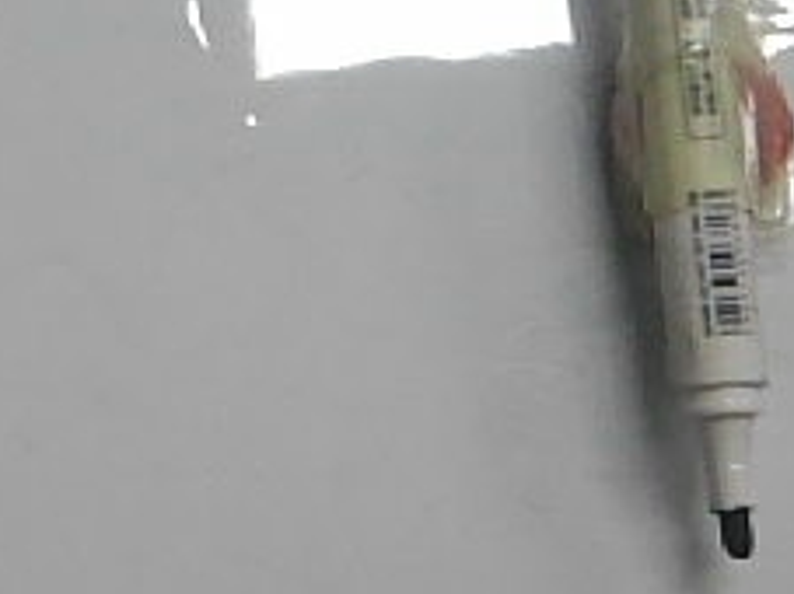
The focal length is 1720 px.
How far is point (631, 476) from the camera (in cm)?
28.6
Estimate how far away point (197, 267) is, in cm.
29.9
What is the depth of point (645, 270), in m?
0.297
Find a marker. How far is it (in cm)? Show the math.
Location: (676, 71)
Opposite edges: (640, 156), (744, 142)
Size in pixels = sqrt((744 - 640)^2 + (156 - 142)^2) = 105 px
True size: about 1.7 cm
Distance from the camera = focal length * true size / size in pixels = 1720 * 1.7 / 105 = 27.8 cm
